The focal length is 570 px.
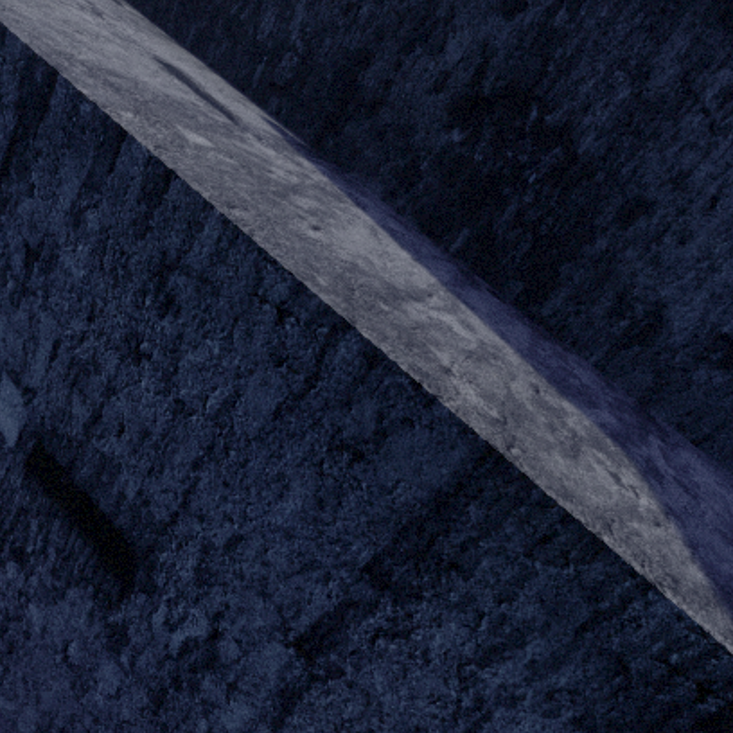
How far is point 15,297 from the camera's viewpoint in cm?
272

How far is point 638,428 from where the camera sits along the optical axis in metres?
3.21

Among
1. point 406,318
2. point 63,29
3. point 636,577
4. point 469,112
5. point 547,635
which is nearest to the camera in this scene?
point 636,577

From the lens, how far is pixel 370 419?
1.99m

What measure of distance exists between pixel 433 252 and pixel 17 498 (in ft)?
9.48

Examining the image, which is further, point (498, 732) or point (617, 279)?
point (617, 279)

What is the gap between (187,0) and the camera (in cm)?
499

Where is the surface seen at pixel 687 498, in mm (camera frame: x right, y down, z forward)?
(1471, 613, 2615)

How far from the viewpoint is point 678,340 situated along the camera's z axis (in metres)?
3.71

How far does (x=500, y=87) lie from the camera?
397 centimetres

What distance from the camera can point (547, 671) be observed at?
6.00ft

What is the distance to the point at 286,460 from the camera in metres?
2.17

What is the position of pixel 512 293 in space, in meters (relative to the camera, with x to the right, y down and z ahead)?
(1.04, -0.50, 4.12)

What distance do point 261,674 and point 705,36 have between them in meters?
4.15

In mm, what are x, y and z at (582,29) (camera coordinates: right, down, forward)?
(1342, -2076, 3714)

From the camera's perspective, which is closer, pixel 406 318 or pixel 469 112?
pixel 406 318

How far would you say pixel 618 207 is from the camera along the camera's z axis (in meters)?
3.76

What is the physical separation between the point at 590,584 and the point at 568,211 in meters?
2.82

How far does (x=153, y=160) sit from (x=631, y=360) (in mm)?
3120

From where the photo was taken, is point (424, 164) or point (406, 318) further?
point (424, 164)

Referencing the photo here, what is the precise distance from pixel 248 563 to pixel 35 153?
1.97 metres

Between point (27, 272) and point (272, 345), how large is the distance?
1.37m

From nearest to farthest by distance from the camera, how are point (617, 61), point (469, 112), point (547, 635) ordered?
point (547, 635)
point (617, 61)
point (469, 112)
